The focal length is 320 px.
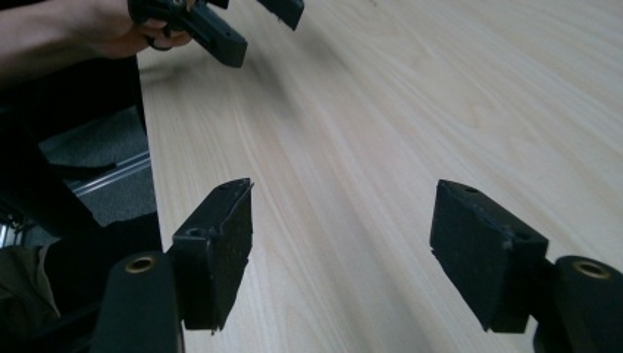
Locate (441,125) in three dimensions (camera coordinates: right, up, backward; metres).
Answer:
(0.096, 0.037, -0.234)

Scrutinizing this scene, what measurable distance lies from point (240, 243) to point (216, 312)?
0.019 meters

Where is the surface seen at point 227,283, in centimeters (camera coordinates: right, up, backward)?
(-2.0, -2.5, -7.5)

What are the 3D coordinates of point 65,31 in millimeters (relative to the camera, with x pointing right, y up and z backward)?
(-197, 116, -254)

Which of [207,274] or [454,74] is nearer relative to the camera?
[207,274]

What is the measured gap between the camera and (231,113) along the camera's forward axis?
0.936 feet

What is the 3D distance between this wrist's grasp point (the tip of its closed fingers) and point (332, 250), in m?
0.093

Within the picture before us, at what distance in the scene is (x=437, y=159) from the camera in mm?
219

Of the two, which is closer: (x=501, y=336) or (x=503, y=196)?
(x=501, y=336)

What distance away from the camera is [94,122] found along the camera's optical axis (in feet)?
4.562

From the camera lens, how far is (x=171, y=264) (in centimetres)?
6.5

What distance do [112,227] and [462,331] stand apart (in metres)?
0.356

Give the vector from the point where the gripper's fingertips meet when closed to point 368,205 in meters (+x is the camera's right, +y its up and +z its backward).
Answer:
(0.028, -0.012, -0.097)

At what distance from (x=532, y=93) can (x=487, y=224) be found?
214mm

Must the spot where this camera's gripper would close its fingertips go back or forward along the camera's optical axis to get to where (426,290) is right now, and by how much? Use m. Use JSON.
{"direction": "forward", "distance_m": 0.061}

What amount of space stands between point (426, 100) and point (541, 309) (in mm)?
208

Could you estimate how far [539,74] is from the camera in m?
0.242

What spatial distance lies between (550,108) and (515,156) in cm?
5.2

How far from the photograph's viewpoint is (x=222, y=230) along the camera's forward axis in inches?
2.82

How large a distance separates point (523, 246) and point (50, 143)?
5.780ft

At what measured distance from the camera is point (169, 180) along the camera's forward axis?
0.254 meters

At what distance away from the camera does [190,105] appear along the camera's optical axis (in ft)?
0.994

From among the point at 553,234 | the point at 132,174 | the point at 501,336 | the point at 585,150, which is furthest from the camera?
the point at 132,174

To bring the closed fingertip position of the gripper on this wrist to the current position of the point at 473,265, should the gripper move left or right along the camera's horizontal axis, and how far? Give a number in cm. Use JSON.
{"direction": "right", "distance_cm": 3.2}

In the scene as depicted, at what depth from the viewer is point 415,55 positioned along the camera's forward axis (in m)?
0.282

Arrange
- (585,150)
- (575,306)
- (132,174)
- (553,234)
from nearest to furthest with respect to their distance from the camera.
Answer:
(575,306) → (553,234) → (585,150) → (132,174)

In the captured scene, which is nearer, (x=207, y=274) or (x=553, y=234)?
(x=207, y=274)
